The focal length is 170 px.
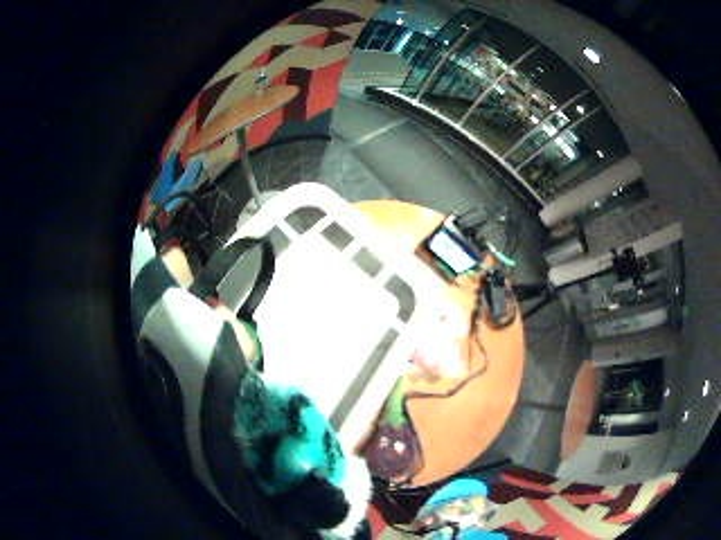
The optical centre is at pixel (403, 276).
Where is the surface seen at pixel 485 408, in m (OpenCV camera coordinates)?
(0.228, 0.369, 0.364)

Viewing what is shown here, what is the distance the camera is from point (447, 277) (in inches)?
17.86

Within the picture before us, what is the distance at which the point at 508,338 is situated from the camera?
1.526ft

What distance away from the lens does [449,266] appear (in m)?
0.437

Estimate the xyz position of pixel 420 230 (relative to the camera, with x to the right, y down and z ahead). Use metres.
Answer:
(0.047, -0.131, 0.478)

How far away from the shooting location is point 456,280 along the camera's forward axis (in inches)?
18.13

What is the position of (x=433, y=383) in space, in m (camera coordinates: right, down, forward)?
(0.070, 0.251, 0.353)

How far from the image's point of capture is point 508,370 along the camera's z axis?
1.408ft

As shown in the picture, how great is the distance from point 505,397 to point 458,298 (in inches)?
13.96

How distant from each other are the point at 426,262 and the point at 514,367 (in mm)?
444

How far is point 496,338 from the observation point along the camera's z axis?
0.450m

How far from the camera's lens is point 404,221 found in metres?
0.473

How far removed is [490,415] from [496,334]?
9.65 inches

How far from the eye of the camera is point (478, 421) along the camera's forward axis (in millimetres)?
343

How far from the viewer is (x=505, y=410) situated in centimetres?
37.7

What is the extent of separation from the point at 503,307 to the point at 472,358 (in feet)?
0.574

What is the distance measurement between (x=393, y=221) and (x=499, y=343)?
473mm
